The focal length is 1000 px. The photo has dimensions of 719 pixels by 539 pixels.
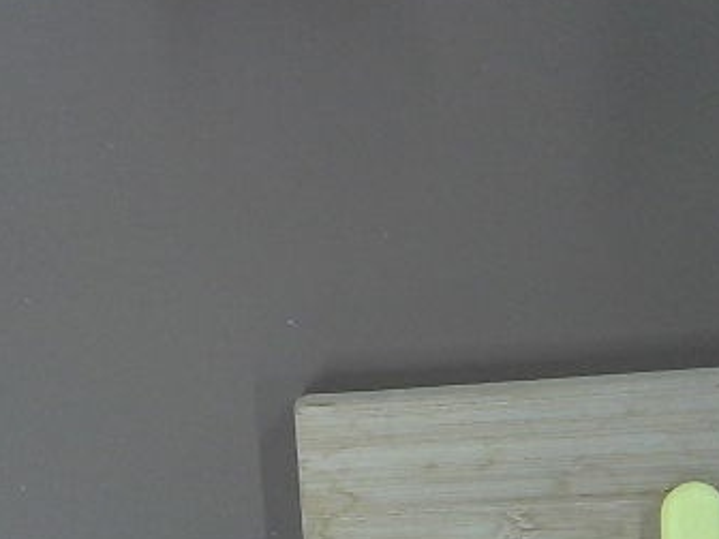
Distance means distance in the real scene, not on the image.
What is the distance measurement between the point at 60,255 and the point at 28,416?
0.191 feet

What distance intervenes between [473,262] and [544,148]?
0.04m

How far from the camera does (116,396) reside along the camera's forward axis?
0.34m

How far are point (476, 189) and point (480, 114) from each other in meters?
0.03

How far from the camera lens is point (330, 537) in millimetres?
334

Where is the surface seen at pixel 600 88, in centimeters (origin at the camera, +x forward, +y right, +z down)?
(35.0, 8.1, -6.1)

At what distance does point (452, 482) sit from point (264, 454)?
0.216ft

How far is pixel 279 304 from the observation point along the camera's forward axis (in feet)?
1.13

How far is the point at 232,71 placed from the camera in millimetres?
344

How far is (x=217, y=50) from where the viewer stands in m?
0.34

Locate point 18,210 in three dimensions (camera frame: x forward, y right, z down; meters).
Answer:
(0.341, -0.119, -0.021)

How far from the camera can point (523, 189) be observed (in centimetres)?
35.0

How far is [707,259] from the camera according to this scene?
1.158 feet

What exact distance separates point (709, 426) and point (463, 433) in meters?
0.08

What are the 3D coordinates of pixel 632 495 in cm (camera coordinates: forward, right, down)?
(33.8, 9.0, 7.5)

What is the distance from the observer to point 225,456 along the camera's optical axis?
0.35m

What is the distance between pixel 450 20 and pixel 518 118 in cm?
4.1

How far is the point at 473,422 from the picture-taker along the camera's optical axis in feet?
1.10
